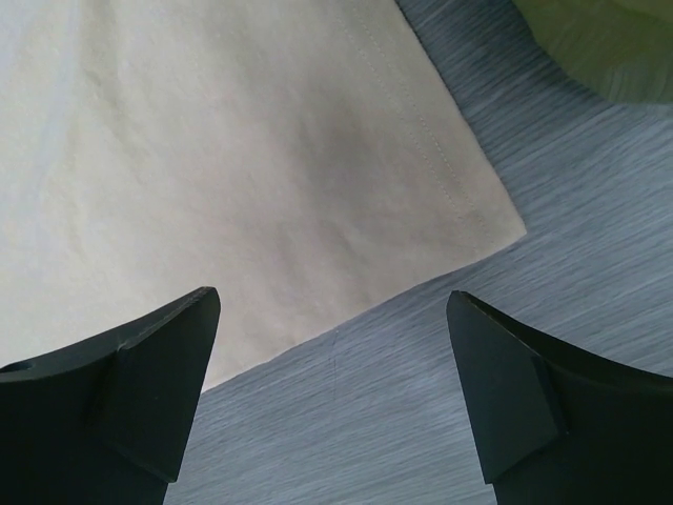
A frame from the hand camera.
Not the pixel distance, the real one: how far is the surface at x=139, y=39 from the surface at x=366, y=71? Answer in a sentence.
The 3D distance between the surface at x=139, y=39 and the surface at x=366, y=71 comes to 114 mm.
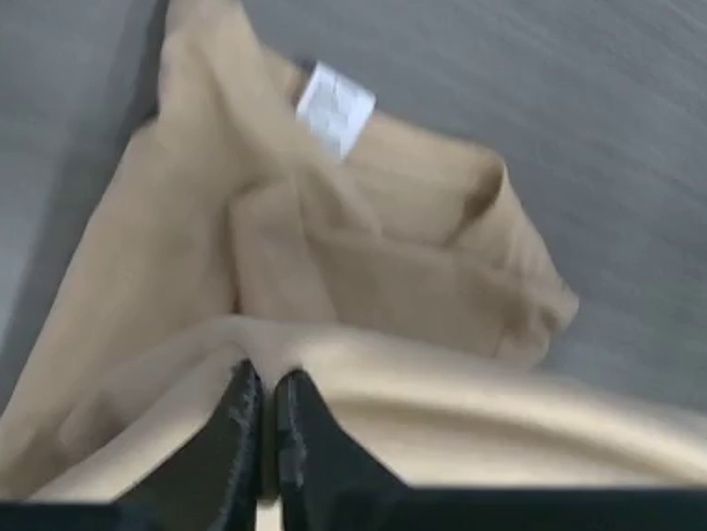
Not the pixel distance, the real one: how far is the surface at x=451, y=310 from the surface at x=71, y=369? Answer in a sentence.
The 3D distance between the surface at x=451, y=310 and the surface at x=71, y=369 comes to 183 mm.
